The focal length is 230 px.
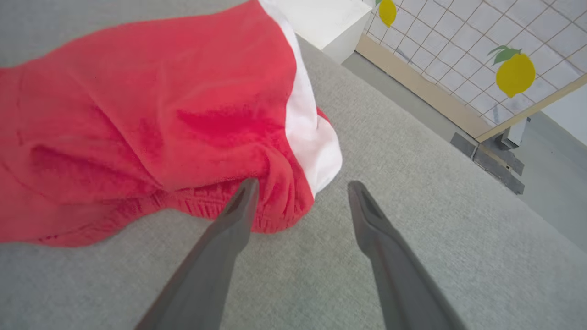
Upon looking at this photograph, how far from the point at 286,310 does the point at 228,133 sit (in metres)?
0.11

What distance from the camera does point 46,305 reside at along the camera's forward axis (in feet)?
0.38

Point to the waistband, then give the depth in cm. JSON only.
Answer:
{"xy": [199, 203], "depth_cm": 12.1}

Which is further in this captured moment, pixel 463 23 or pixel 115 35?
pixel 463 23

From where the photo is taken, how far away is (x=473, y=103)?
59.7cm

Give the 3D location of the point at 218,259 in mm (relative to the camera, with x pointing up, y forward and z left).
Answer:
(-29, 66, 22)

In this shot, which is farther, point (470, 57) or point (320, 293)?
point (470, 57)

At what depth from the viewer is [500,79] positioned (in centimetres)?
51.9

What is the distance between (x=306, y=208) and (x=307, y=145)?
37 millimetres

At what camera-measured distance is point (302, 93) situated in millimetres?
131

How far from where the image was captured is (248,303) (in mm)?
128

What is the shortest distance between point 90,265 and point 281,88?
148 millimetres

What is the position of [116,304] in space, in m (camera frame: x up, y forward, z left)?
(-0.078, 0.119, 0.097)

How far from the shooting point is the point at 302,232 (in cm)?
14.7

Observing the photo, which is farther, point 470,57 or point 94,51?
point 470,57

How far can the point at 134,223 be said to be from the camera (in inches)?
5.32

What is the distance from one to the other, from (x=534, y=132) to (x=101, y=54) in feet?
3.54

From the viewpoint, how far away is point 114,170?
0.11 meters
